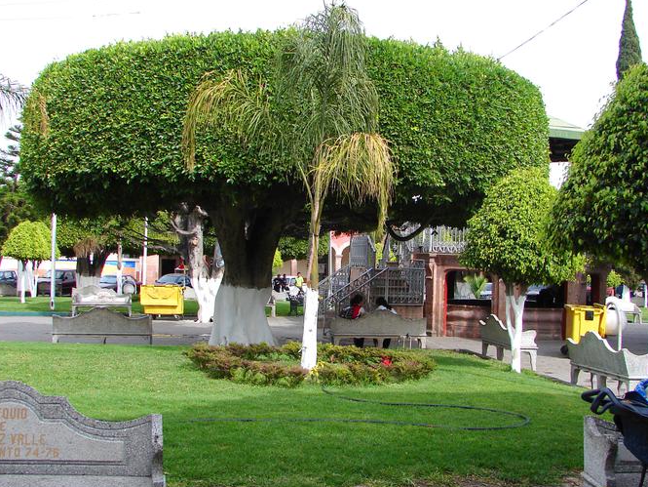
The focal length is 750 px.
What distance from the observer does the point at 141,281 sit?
51.9 metres

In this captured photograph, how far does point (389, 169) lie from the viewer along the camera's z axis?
1108 cm

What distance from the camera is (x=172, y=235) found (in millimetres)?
33292

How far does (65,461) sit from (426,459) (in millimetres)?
3392

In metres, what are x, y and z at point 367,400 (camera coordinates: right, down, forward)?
(0.57, 2.05, 9.80)

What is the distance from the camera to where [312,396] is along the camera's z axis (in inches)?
397

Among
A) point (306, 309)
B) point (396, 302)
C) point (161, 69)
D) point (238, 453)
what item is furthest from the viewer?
point (396, 302)

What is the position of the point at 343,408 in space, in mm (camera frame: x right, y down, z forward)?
(238, 2019, 9193)

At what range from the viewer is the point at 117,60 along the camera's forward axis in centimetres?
1395

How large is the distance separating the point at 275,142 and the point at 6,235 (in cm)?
3783

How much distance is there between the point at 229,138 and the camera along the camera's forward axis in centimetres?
1344

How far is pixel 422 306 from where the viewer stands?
23143 mm

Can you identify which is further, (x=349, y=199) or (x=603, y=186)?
(x=349, y=199)

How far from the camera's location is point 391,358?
12704mm

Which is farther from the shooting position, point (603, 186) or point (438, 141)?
point (438, 141)

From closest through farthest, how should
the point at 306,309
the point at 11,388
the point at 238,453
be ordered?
the point at 11,388 → the point at 238,453 → the point at 306,309

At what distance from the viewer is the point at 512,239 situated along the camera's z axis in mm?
13348

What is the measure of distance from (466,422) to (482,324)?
8.79 metres

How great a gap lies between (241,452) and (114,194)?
9067 millimetres

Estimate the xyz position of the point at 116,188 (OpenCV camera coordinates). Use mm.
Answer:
(-4057, -1067, 14523)

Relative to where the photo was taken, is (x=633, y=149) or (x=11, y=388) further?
(x=633, y=149)

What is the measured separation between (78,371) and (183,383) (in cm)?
195

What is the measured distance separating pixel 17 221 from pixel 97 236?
52.3ft
